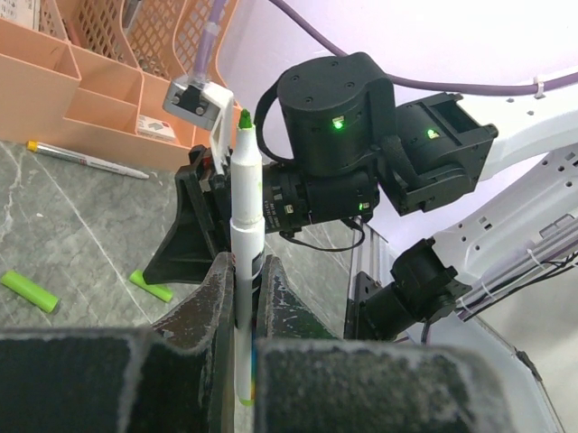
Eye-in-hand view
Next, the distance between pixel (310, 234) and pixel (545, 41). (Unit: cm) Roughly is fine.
Close to 48 centimetres.
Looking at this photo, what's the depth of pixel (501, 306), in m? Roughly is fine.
1.05 metres from the camera.
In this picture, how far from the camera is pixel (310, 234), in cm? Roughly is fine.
Somewhere near 64 centimetres.
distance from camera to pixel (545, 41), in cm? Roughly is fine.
63 centimetres.
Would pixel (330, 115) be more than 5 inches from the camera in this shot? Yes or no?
yes
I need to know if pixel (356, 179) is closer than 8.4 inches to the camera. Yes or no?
no
